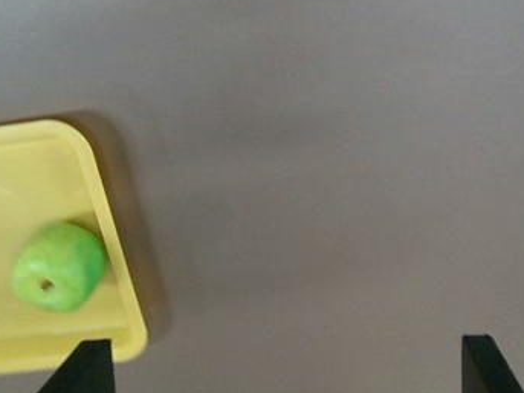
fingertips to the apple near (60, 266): 17.1 in
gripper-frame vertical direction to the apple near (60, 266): down
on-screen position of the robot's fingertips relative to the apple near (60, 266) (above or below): below
